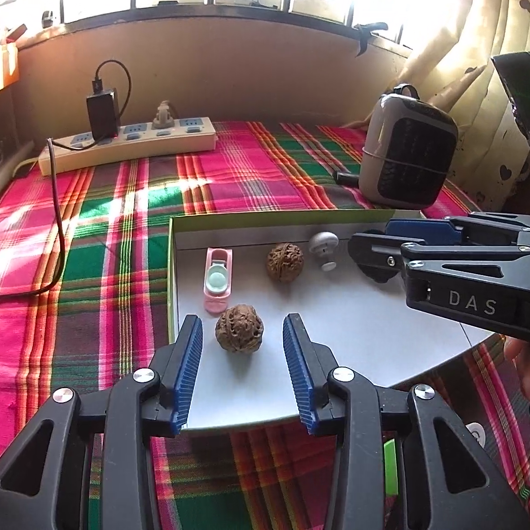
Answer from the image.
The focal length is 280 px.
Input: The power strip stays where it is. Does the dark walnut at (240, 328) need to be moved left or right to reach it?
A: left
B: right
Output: A: left
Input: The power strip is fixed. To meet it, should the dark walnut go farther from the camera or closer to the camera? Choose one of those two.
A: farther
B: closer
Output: A: farther
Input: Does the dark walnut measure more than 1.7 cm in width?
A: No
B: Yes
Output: B: Yes
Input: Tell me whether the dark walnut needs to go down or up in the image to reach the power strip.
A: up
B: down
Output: A: up
